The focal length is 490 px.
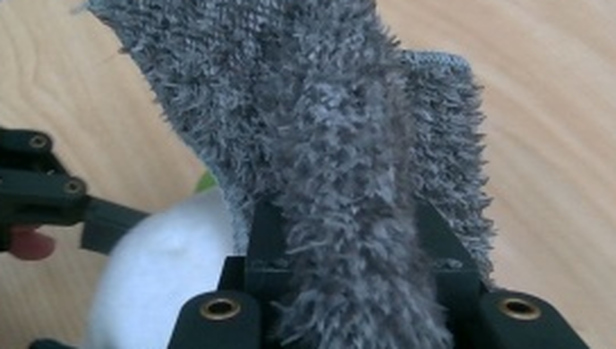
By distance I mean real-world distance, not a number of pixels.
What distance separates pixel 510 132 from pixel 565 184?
0.04 metres

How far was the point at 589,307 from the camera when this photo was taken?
23.3cm

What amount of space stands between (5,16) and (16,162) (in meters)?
0.24

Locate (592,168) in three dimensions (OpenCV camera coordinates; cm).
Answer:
(15.2, -0.3, 26.6)

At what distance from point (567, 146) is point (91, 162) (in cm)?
27.4

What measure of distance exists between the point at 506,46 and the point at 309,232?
0.27 metres

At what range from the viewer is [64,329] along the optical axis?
0.816ft

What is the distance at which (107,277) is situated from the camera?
0.15m

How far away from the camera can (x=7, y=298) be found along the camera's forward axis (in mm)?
259

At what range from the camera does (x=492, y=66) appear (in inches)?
11.91

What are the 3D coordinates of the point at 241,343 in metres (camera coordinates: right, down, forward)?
(-0.009, 0.022, 0.064)

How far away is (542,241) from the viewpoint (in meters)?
0.25

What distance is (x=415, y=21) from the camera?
0.32 meters

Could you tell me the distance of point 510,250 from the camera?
249 mm

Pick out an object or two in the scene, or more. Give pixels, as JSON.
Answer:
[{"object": "shaggy grey cloth", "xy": [297, 89]}]

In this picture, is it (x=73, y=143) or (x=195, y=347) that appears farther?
(x=73, y=143)

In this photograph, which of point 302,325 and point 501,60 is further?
point 501,60
